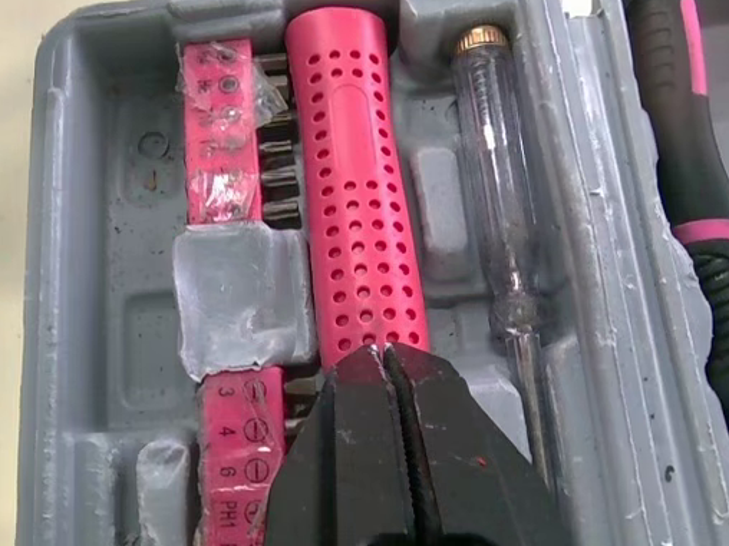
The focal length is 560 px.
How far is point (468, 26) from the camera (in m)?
0.126
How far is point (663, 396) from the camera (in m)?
0.104
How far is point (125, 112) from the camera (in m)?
0.142
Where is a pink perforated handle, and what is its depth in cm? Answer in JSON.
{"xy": [356, 202], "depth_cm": 11.6}
